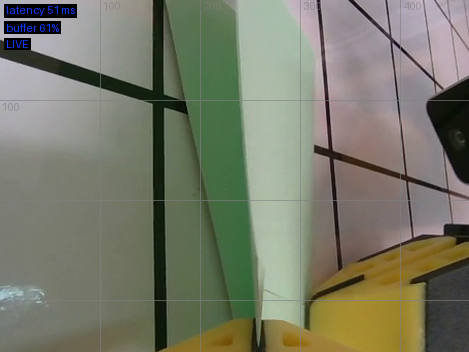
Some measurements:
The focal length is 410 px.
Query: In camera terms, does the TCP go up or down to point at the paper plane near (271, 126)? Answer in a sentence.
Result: In the camera picture, the jaws need to travel toward the paper plane near (271, 126) by going up.
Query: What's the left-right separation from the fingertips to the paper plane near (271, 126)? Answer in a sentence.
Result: The sideways correction needed to align the end effector with the paper plane near (271, 126) is 0.5 cm right.
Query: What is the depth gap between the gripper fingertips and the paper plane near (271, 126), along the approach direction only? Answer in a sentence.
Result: The approach-axis offset between the TCP and the paper plane near (271, 126) is 7.8 cm.
